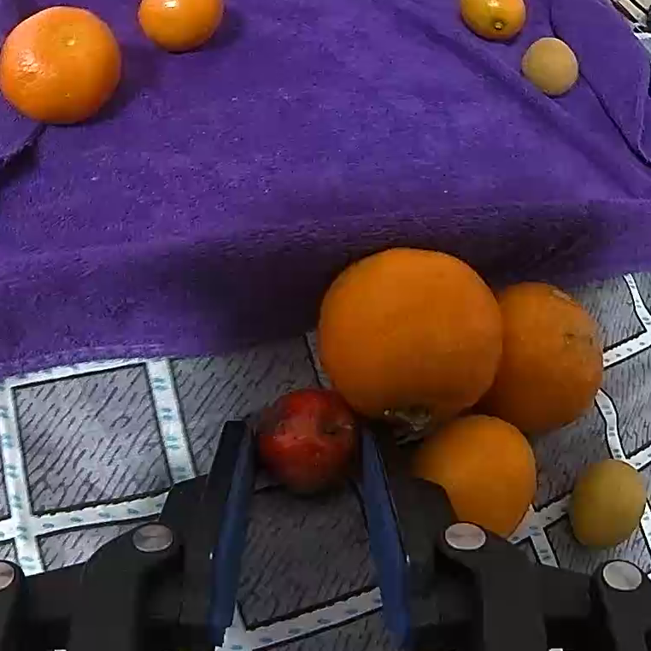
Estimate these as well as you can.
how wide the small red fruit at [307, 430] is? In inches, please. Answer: 0.8
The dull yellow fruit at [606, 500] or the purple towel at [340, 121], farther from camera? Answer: purple towel
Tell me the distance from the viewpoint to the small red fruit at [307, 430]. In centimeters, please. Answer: 11.3
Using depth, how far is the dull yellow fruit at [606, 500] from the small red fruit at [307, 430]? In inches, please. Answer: 3.3
